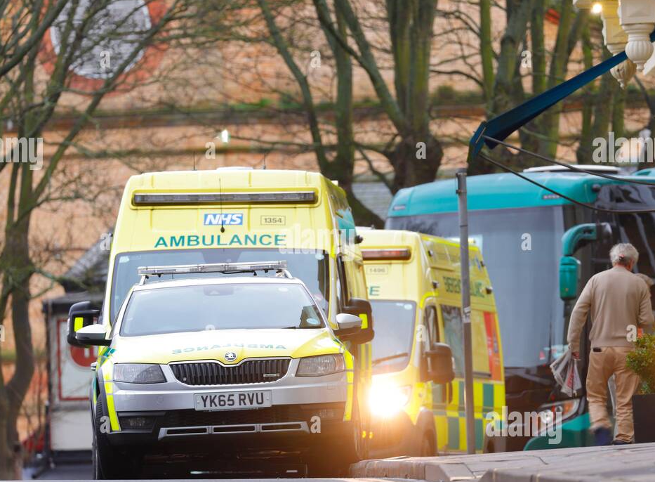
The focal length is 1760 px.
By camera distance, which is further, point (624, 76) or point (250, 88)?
point (250, 88)

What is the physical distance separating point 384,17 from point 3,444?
10761 mm

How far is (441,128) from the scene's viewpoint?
1510 inches

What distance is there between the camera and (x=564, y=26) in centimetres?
2959

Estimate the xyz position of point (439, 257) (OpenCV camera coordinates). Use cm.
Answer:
(138, 20, 2156)

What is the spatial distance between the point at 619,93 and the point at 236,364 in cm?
1736

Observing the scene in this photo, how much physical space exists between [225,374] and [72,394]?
2075 cm

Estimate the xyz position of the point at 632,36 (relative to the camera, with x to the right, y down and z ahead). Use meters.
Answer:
(3.21, -2.16, 18.60)

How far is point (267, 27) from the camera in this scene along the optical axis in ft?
98.8

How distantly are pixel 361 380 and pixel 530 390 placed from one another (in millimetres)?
6280

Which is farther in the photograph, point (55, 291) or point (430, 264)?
point (55, 291)

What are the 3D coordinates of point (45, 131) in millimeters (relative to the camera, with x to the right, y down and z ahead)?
(-6111, -2385, 38142)

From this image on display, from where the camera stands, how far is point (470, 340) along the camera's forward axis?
18711 mm

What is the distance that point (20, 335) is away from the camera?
30.2 m

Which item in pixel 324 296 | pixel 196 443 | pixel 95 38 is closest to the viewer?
pixel 196 443

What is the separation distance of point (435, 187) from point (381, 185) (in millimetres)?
14131

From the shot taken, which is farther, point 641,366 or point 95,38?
point 95,38

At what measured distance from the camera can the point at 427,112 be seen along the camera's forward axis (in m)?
28.9

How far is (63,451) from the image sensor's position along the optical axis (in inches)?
1333

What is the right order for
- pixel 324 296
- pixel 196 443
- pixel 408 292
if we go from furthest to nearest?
pixel 408 292 > pixel 324 296 > pixel 196 443

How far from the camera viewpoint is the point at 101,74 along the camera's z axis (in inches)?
1202

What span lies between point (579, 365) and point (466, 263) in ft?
8.93

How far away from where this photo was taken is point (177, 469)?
14607 mm
